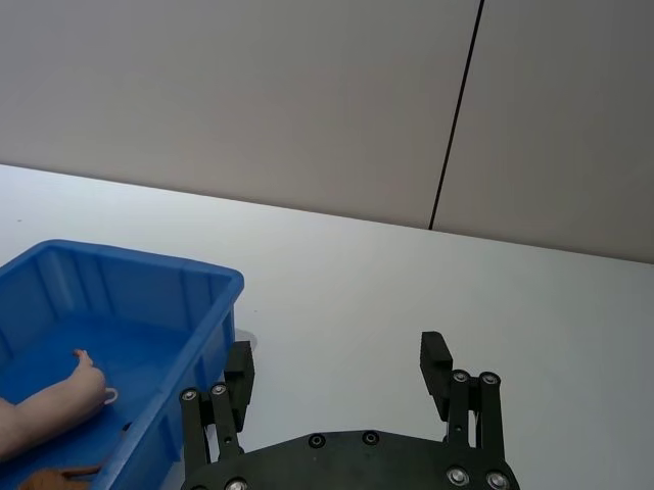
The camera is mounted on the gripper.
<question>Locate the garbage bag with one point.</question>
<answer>The camera can't see the garbage bag from here.</answer>
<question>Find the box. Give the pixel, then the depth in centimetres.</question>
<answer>(133, 262), 32 cm</answer>
